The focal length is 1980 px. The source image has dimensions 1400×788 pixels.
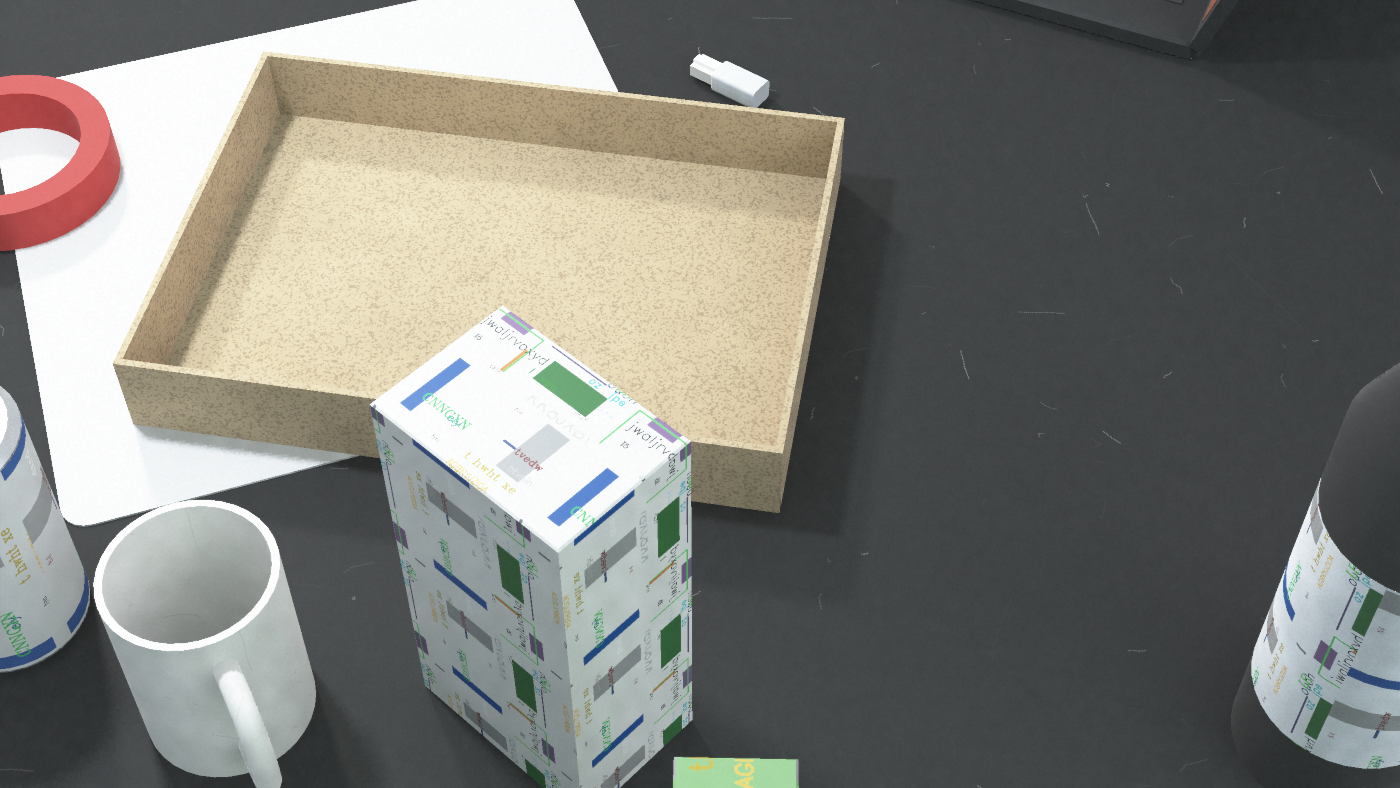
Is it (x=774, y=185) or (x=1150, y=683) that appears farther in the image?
(x=774, y=185)

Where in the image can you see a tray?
[474,220]

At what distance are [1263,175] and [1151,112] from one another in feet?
0.229

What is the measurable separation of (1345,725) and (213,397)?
49.5 centimetres

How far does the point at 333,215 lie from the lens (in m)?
0.995

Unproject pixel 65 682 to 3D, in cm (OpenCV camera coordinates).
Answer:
(-26.3, 12.0, 82.3)

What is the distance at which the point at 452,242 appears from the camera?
0.983 m

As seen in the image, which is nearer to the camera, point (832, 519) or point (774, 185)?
point (832, 519)

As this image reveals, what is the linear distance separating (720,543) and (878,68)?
12.94 inches

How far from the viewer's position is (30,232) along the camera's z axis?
0.979 m

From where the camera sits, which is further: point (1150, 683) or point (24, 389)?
point (24, 389)

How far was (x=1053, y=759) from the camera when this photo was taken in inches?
31.49

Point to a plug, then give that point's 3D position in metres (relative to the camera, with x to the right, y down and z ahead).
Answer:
(731, 80), at (0.017, -0.166, 1.049)

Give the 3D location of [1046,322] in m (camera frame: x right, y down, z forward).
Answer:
(0.167, -0.034, 0.954)

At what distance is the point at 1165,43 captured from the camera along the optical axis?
3.526ft

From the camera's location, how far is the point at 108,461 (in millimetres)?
897

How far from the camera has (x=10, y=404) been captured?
0.764m

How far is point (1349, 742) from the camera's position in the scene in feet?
2.432

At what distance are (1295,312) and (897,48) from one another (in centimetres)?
26.6
